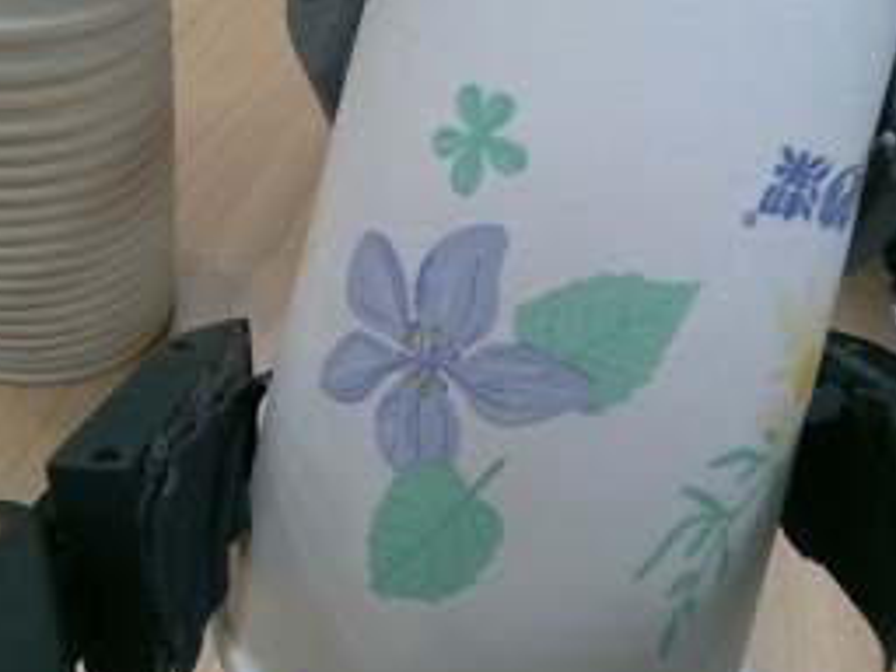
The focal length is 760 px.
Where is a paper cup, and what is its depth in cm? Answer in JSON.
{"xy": [607, 120], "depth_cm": 6.5}
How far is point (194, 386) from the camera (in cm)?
8.0
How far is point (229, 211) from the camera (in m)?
0.26
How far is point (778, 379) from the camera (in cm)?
7.3
